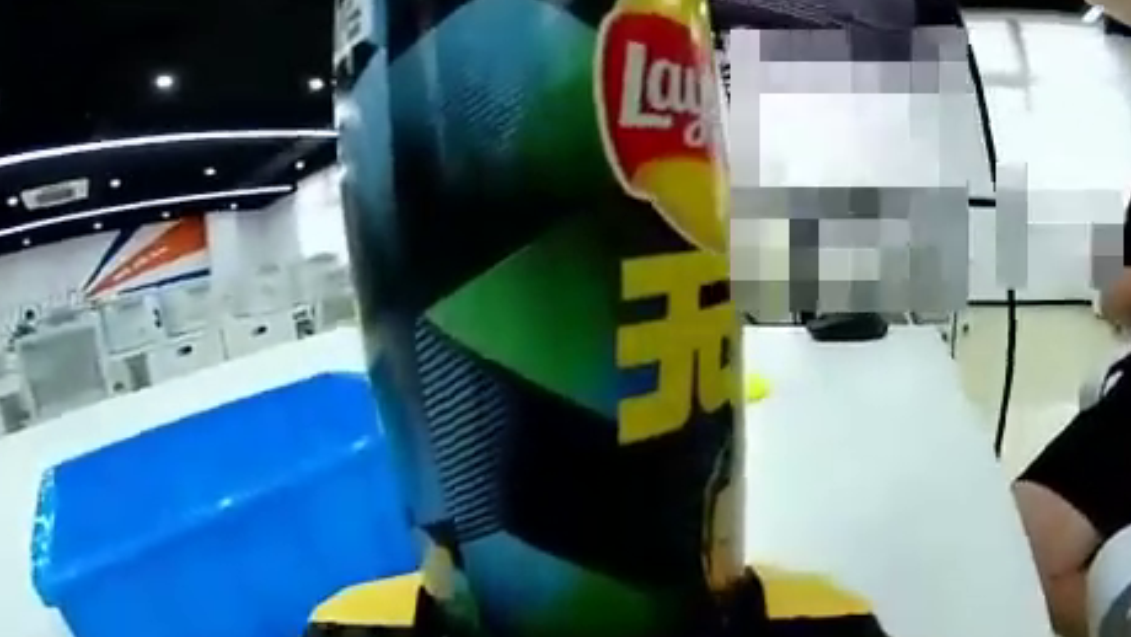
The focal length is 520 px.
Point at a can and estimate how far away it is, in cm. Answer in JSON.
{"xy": [527, 109], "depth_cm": 6.0}
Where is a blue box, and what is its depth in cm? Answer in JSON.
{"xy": [193, 539], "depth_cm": 12.9}
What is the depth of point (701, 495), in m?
0.073
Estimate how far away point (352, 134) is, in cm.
6.7
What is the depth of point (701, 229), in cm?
6.9
